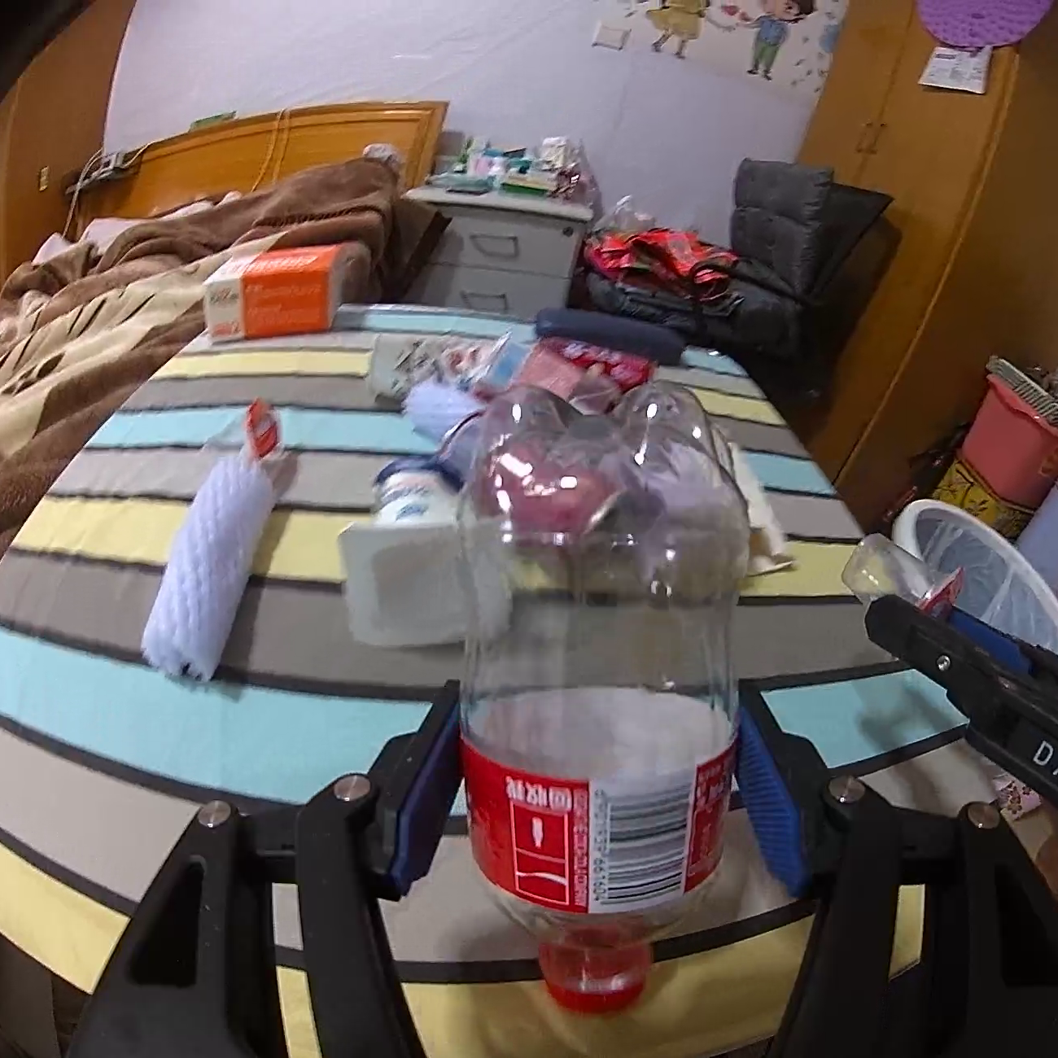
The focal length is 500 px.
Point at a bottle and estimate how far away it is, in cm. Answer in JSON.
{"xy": [596, 710], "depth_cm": 8.3}
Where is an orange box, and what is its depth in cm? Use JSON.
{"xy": [280, 291], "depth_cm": 32.4}
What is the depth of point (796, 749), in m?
0.086
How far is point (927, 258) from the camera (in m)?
0.664
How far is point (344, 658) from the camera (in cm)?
17.5
